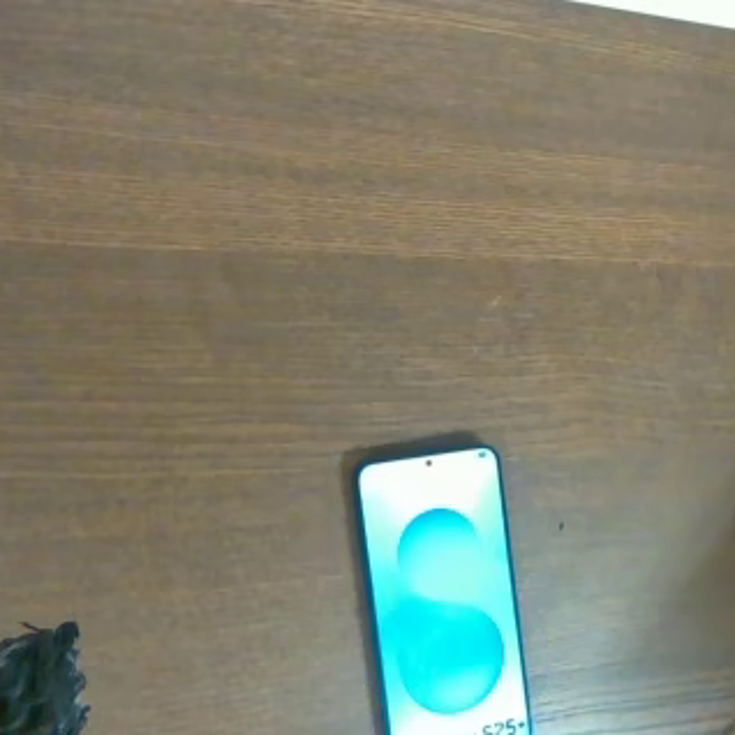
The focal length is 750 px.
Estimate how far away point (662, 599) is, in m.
0.42
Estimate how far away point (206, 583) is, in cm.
34.5
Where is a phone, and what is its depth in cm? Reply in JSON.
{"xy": [433, 518], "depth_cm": 37.2}
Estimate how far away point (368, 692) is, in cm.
36.8
